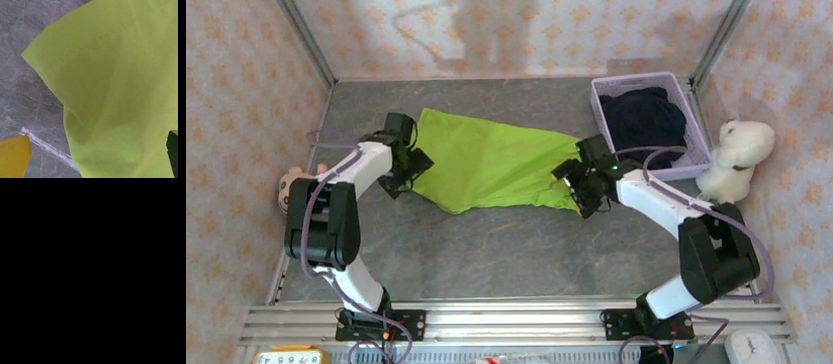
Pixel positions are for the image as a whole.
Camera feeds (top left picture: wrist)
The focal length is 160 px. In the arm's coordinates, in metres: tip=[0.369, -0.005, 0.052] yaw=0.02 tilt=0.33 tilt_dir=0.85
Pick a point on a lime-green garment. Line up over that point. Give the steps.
Lime-green garment: pixel (151, 63)
Spot straight below the gripper: (90, 120)
Offset right in the image ~ 0.051 m
Offset up in the image ~ 0.039 m
Image right, in the arm's axes = (cos(yaw), sin(yaw)) = (cos(0.02), sin(0.02)) = (1.000, 0.020)
Image up, in the arm's axes = (-sin(yaw), cos(yaw)) = (-0.020, 1.000)
Move = offset right * image right + offset up * image up = 0.051 * (1.000, 0.020) + 0.039 * (-0.020, 1.000) = (0.050, 0.040) m
New position = tip + move = (0.369, -0.005) + (0.050, 0.040) = (0.419, 0.035) m
Distance to move = sqrt(0.050**2 + 0.040**2) = 0.064 m
Already lined up (within 0.02 m)? 0.064 >= 0.02, so no
